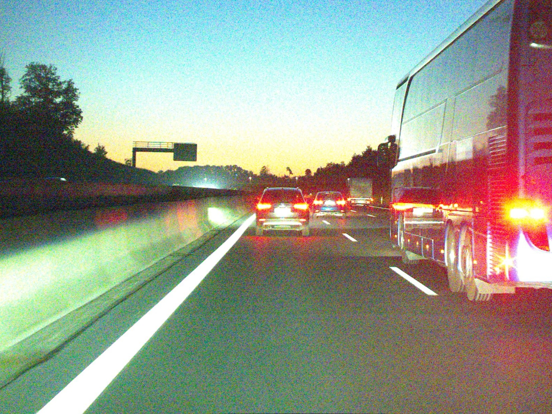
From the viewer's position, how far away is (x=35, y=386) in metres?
8.84

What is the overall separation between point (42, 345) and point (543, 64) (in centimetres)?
567

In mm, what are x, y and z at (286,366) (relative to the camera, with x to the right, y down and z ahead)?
(88, 1343, 10039)

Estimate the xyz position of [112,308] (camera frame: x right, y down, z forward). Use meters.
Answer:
(-2.04, 1.26, 14.78)

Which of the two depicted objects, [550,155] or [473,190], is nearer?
[550,155]

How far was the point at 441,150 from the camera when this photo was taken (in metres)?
19.4

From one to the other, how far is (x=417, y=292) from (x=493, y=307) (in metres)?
2.29

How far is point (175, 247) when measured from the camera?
2649 cm

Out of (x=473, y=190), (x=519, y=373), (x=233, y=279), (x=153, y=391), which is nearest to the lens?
(x=153, y=391)

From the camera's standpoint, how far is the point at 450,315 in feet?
45.7

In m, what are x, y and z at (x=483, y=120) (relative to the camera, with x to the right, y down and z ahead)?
(2.72, -1.12, 15.44)

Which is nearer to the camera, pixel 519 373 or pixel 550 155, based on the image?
pixel 519 373

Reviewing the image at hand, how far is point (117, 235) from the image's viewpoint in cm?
1898

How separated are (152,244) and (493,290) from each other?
9979mm

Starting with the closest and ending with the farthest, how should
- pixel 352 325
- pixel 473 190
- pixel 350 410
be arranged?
1. pixel 350 410
2. pixel 352 325
3. pixel 473 190

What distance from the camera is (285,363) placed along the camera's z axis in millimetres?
10257

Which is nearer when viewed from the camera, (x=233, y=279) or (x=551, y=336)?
(x=551, y=336)

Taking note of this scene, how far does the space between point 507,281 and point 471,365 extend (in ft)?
12.9

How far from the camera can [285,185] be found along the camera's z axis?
37008 millimetres

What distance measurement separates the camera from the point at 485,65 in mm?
15452

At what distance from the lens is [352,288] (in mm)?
17611

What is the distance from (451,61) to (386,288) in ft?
12.8

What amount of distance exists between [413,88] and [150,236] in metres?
6.28
